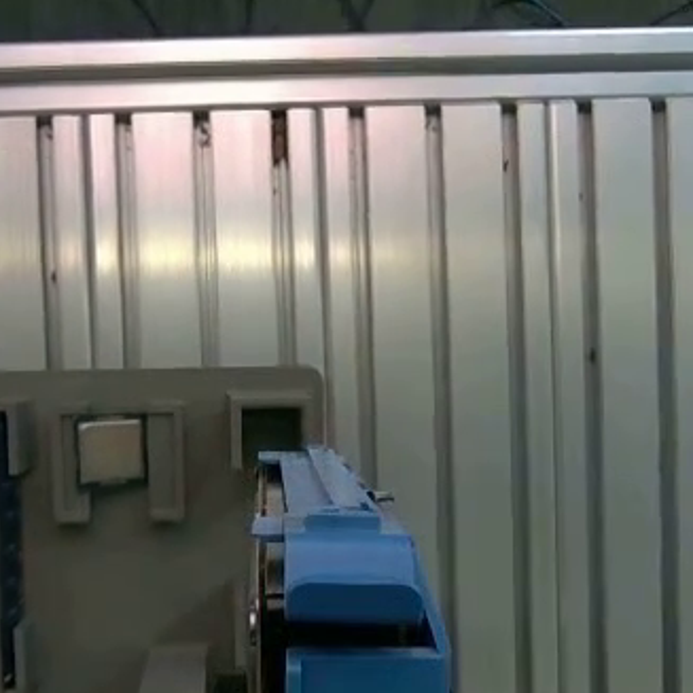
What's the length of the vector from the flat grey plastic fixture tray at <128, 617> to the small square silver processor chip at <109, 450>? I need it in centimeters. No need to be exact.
Approximately 9 centimeters.
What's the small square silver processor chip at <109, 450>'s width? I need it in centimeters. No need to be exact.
Approximately 3 centimeters.
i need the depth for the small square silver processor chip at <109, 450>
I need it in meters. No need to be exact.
Approximately 0.42 meters.
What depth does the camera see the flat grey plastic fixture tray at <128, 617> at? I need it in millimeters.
Approximately 429 millimeters.
